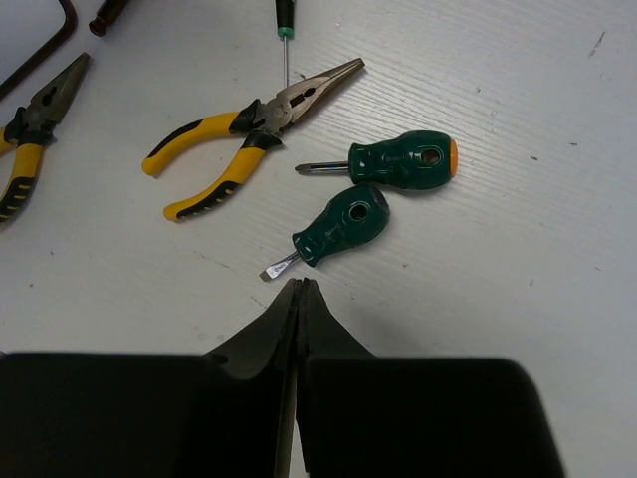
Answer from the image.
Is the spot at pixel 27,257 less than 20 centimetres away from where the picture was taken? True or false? False
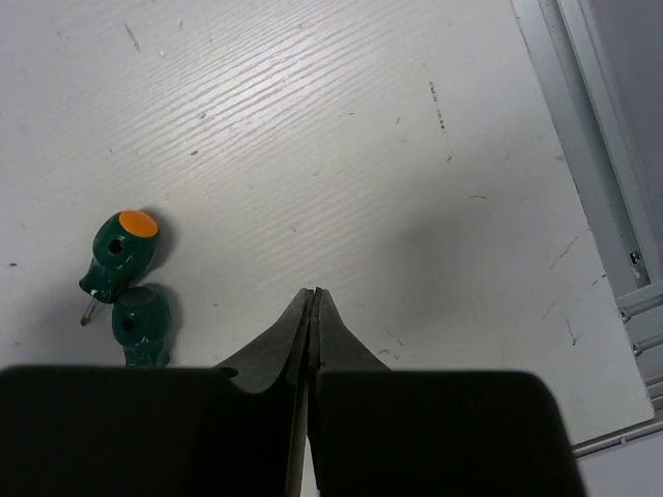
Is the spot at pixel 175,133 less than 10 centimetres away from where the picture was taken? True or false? False
